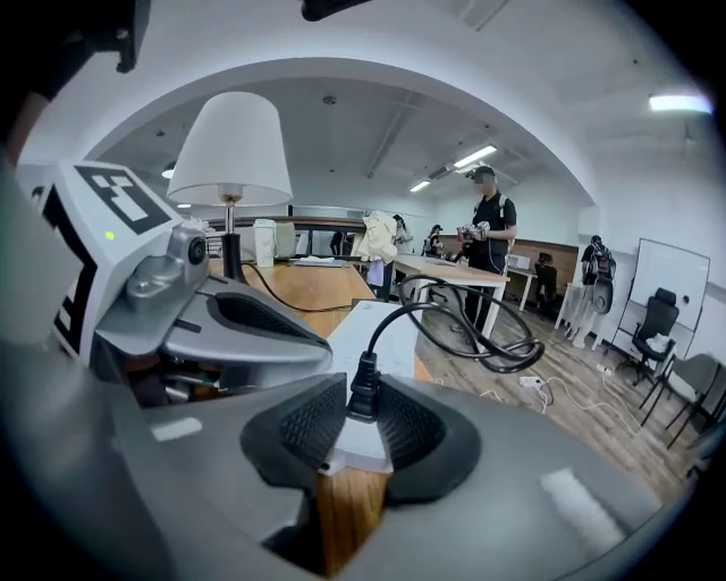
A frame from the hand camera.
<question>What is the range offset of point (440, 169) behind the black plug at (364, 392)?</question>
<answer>330.0 centimetres</answer>
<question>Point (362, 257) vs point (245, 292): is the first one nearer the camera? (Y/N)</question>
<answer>N</answer>
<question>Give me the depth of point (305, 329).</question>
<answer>11.7 centimetres</answer>
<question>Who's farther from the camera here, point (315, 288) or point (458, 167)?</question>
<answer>point (458, 167)</answer>
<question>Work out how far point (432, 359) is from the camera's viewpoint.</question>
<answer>131.6 centimetres</answer>
